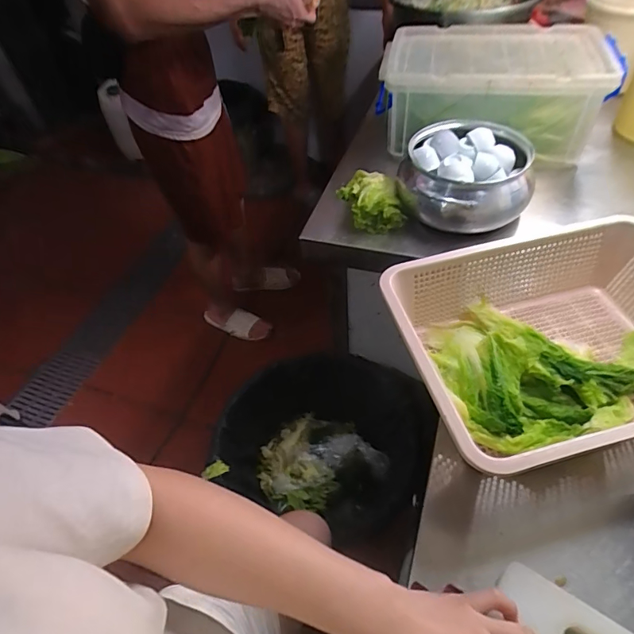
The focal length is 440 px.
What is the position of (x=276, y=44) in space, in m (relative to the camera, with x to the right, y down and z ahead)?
(-0.120, -0.813, 1.320)

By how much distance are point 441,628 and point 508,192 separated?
1.875 feet

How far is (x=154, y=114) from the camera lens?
0.955m

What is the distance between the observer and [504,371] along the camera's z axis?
491mm

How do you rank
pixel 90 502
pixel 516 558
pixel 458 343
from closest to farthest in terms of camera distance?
1. pixel 90 502
2. pixel 516 558
3. pixel 458 343

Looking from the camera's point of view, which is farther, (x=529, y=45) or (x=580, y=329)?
(x=529, y=45)

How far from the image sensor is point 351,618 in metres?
0.314

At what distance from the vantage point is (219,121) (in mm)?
1113

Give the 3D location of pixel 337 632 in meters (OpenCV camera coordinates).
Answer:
(0.015, 0.227, 0.320)

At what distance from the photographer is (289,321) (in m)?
1.747

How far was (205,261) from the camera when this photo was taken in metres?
1.549

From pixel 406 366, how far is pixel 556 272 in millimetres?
499

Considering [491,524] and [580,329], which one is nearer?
[491,524]

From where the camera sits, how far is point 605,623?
13.67 inches

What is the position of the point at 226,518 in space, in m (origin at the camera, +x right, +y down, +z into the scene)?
(-0.065, 0.145, 0.319)

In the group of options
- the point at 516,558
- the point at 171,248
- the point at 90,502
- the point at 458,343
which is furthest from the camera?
the point at 171,248

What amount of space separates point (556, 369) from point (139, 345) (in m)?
1.868

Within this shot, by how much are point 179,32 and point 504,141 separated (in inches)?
21.30

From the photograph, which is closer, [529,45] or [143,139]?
[529,45]

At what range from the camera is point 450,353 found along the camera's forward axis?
52.2 cm

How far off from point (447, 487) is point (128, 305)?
5.929 ft

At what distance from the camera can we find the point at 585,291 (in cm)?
56.9

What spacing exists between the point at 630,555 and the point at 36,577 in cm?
45.9
